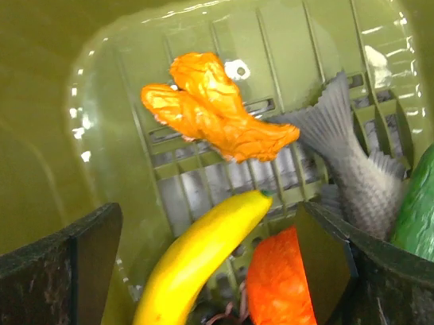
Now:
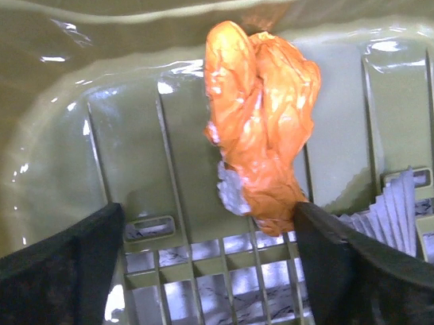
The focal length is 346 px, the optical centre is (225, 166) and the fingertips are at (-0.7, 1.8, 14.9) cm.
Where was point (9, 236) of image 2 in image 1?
[73, 147]
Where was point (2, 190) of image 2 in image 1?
[65, 114]
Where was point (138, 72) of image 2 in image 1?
[149, 23]
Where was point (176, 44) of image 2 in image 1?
[172, 0]
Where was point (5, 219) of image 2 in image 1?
[70, 135]
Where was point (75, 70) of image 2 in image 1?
[106, 24]
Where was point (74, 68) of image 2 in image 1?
[106, 23]
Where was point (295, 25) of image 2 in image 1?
out of view
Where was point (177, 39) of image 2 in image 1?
out of view
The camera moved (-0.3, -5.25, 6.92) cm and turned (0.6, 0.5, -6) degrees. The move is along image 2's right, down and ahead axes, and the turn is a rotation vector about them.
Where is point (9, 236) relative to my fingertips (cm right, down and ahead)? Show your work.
Same point in image 1: (73, 147)
Lens distortion: small
Without the rotation = (73, 147) rotated by (-0.6, -0.5, 6) degrees = (72, 135)
Disparity in y = 135 - 236 = -101 px
Pixels from centre = 135 - 166 = -31 px
Depth = (focal length × move down - pixels from centre × move ahead) / disparity = (346 × (-5.25) - (-31) × 6.92) / (-101) = (-1816.5 - (-214.52)) / (-101) = -1601.98 / (-101) = 15.9 cm
Right of the camera = (x - centre x) × depth / focal length = (9 - 225) × 15.9 / 346 = -9.9 cm
Down from the camera = (y - centre y) × depth / focal length = (236 - 166) × 15.9 / 346 = 3.2 cm
Offset = (right, down, depth) - fingertips = (-9.9, 3.2, 15.9) - (-0.7, 1.8, 14.9) = (-9.2, 1.4, 1.0) cm
Between the fingers? no
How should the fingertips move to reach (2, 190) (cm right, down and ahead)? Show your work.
Same point in image 1: (65, 114)
Lens distortion: small
Without the rotation = (65, 114) rotated by (-0.6, -0.5, 6) degrees = (68, 101)
Disparity in y = 101 - 190 = -89 px
Pixels from centre = 101 - 166 = -65 px
Depth = (focal length × move down - pixels from centre × move ahead) / disparity = (346 × (-5.25) - (-65) × 6.92) / (-89) = (-1816.5 - (-449.8)) / (-89) = -1366.7 / (-89) = 15.4 cm
Right of the camera = (x - centre x) × depth / focal length = (2 - 225) × 15.4 / 346 = -9.9 cm
Down from the camera = (y - centre y) × depth / focal length = (190 - 166) × 15.4 / 346 = 1.1 cm
Offset = (right, down, depth) - fingertips = (-9.9, 1.1, 15.4) - (-0.7, 1.8, 14.9) = (-9.2, -0.7, 0.5) cm
Between the fingers? no
